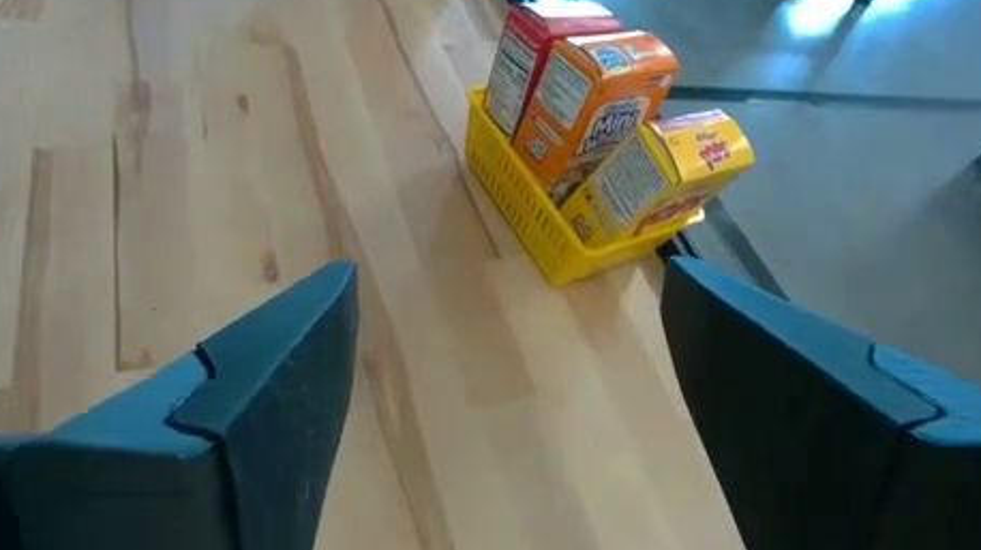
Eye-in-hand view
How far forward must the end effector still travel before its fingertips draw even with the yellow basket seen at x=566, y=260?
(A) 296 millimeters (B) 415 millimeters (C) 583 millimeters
(A) 296 millimeters
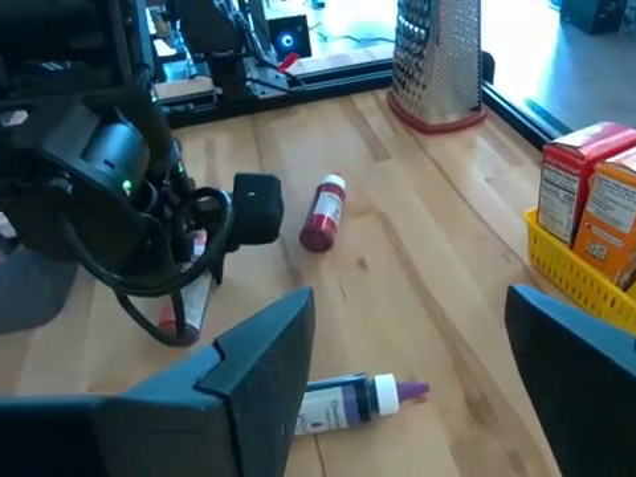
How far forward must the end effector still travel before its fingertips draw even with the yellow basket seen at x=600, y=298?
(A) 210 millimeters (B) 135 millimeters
(A) 210 millimeters
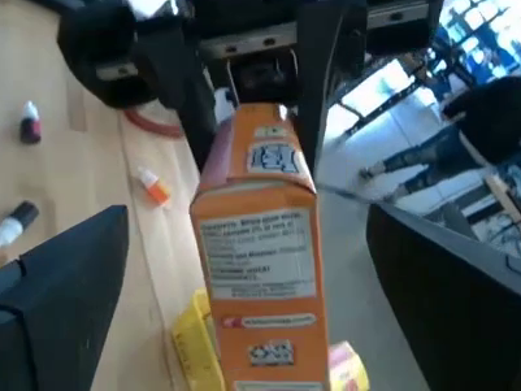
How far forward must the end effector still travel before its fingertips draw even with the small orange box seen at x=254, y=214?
27 millimeters
